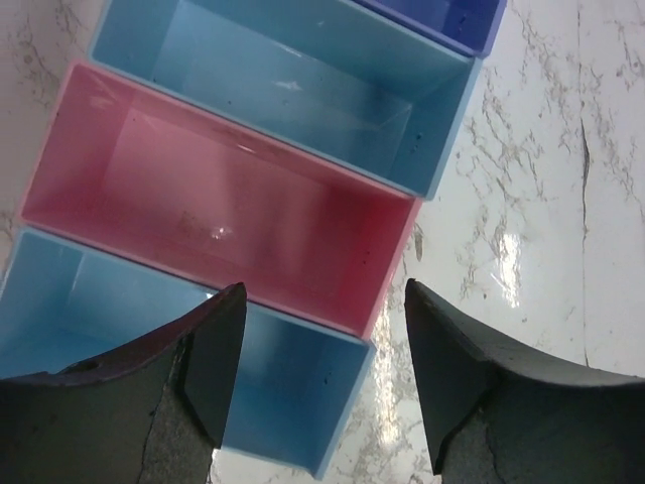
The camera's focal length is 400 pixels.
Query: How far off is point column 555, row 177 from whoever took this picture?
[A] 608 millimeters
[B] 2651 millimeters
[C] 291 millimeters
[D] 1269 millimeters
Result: C
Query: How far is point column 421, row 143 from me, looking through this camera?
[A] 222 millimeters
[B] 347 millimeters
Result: A
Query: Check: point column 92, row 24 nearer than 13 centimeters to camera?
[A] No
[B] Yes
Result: A
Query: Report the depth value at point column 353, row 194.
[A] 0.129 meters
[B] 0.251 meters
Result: B
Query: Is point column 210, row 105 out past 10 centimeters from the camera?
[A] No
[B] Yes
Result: B
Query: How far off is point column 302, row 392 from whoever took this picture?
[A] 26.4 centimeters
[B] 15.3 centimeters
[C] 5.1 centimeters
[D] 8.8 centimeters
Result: A
